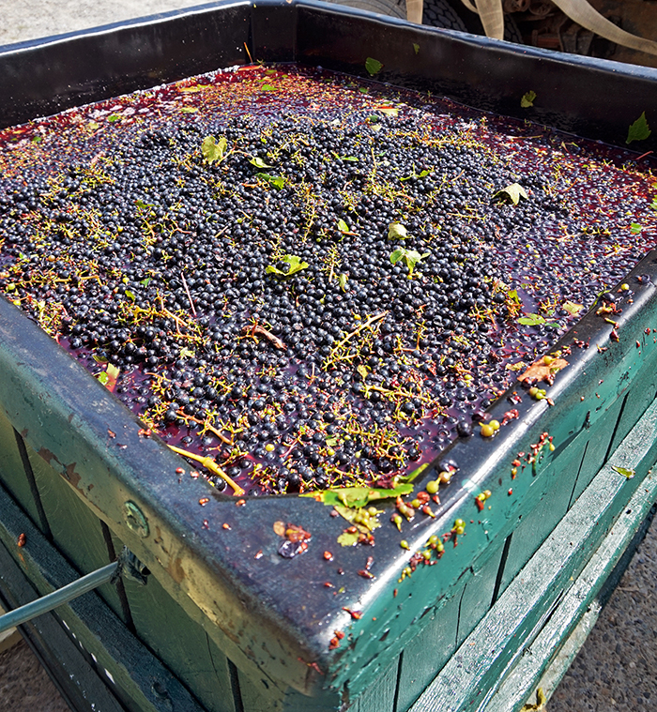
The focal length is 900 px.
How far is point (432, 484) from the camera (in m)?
0.68
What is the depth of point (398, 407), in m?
0.95
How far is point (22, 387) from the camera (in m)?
0.77
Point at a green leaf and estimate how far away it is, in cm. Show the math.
Location: (358, 494)
Edge pixels: (299, 496), (412, 491)
Span in the image = √((412 − 299)² + (496 − 491)²) = 113 px
True span ≈ 8.5 cm
Depth = focal length × true span / span in the image = 900 × 8.5 / 113 = 67.7 cm
